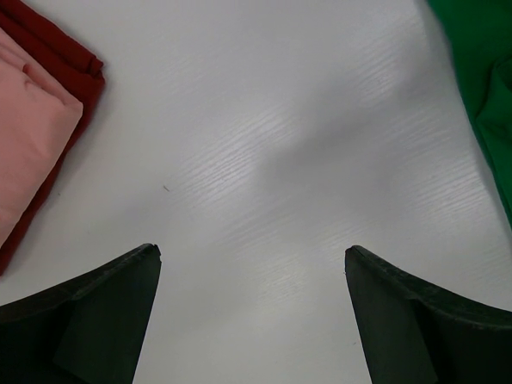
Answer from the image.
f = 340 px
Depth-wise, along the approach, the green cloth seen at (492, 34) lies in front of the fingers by 16.6 centimetres.
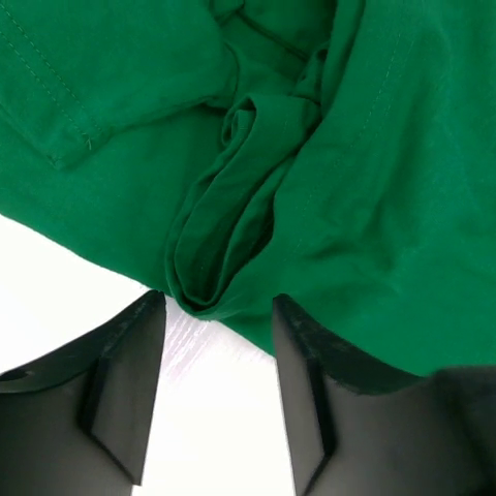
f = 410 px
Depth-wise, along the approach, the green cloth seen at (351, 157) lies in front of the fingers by 3.8 centimetres.
